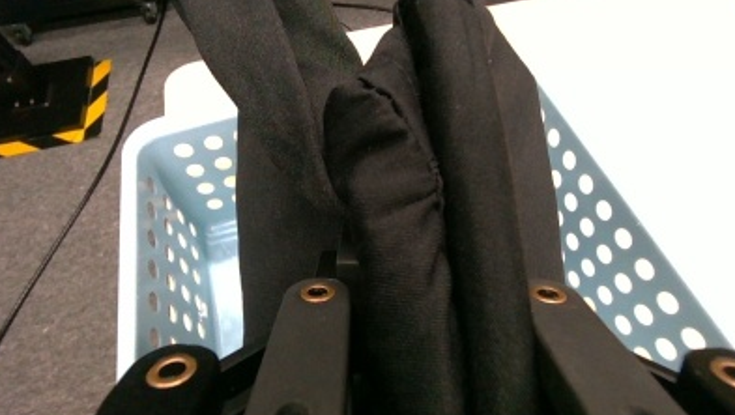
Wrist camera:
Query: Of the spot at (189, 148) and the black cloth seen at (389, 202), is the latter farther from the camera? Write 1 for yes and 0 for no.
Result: 0
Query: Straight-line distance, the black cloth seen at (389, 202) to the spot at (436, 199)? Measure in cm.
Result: about 0.9 centimeters
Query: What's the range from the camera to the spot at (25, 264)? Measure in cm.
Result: about 97.6 centimeters
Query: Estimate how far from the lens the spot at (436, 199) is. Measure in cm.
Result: about 8.0 centimeters
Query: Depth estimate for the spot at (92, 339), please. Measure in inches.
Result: about 34.3 inches
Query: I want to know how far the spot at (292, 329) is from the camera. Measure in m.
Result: about 0.068 meters
